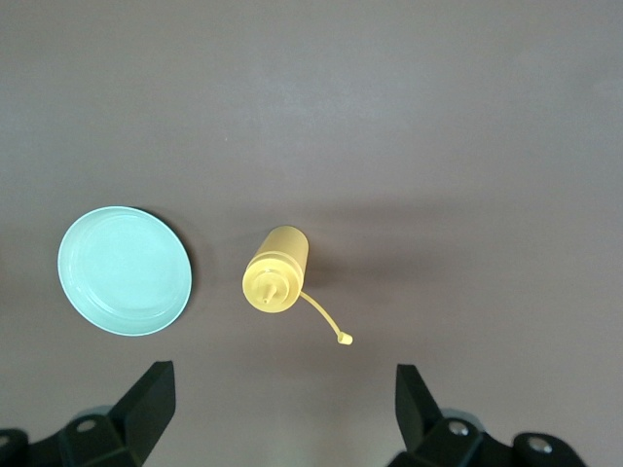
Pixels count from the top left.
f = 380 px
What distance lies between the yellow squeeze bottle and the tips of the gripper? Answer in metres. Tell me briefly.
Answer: 0.225 m.
